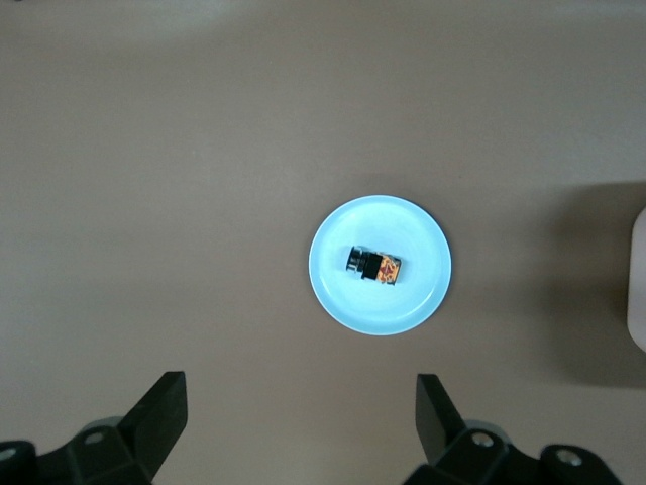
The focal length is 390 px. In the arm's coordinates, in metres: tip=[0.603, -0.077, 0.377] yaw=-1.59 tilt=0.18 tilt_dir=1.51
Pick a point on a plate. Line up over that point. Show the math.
Plate: pixel (387, 224)
Where the gripper would land: (365, 273)
Offset right in the picture ≈ 0.027 m
Offset up in the picture ≈ 0.061 m
Picture right, in the arm's axes = (cos(yaw), sin(yaw)) = (cos(-1.59), sin(-1.59)) = (-0.019, -1.000)
Picture up, in the arm's axes = (-sin(yaw), cos(yaw)) = (1.000, -0.019)
Move = offset right × picture right + offset up × picture up = 0.027 × (-0.019, -1.000) + 0.061 × (1.000, -0.019) = (0.060, -0.028) m
New position = tip + move = (0.603, -0.077) + (0.060, -0.028) = (0.663, -0.105) m
Distance to move = √(0.060² + (-0.028)²) = 0.066 m
Lined up to begin with (within 0.02 m)? 0.066 ≥ 0.02, so no
